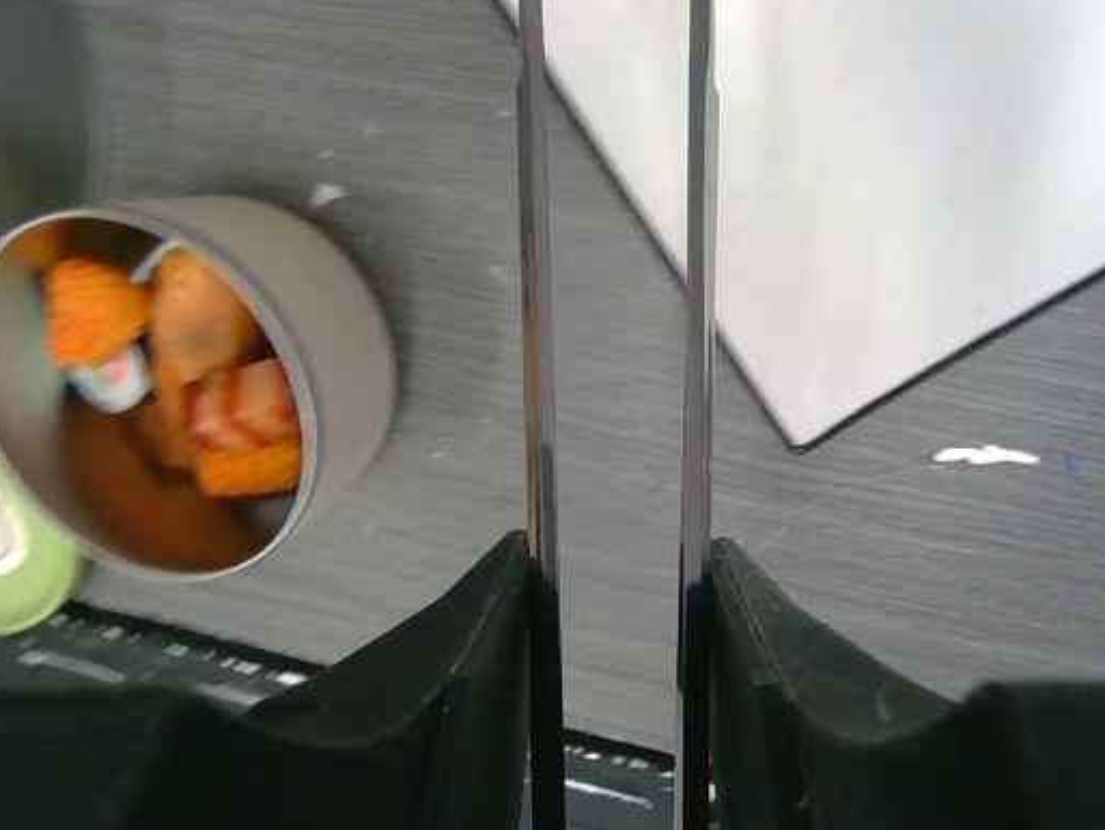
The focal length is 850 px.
(1) Width of the food at pixel [100, 311] please. I need it in cm. No need to be exact.
Solution: About 3 cm.
